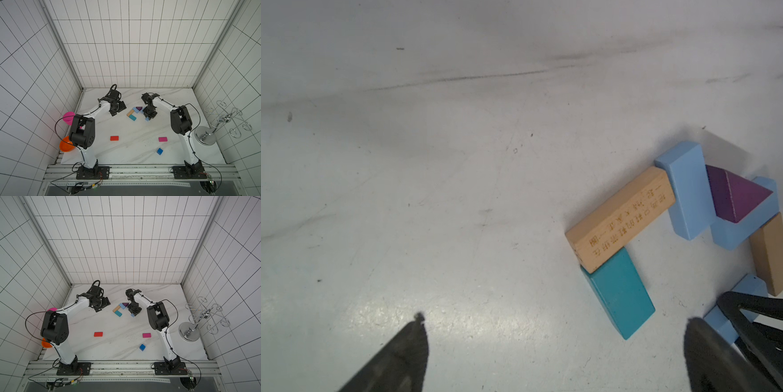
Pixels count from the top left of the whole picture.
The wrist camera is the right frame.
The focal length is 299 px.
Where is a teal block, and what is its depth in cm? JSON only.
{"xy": [617, 294], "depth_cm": 19.7}
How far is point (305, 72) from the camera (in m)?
0.125
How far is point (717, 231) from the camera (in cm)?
23.5
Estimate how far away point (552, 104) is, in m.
0.171
